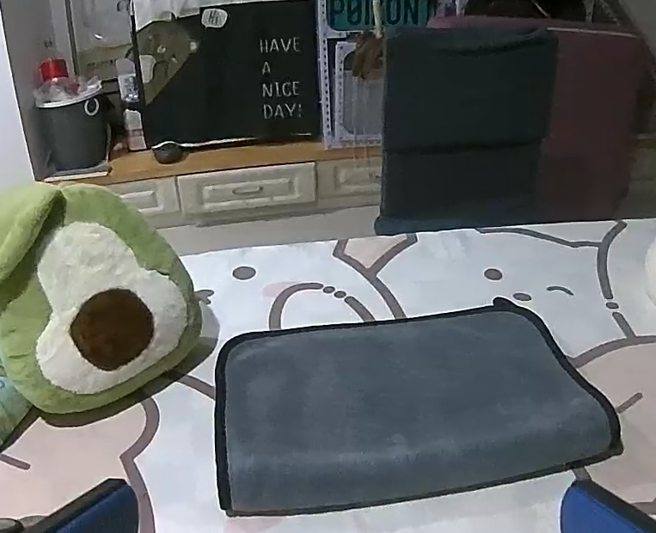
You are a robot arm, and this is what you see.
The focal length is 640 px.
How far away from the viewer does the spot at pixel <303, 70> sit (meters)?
2.135
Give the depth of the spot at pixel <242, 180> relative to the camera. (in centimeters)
223.5
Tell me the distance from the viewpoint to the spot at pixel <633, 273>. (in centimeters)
66.1
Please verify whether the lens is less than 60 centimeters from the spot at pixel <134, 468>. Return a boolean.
true
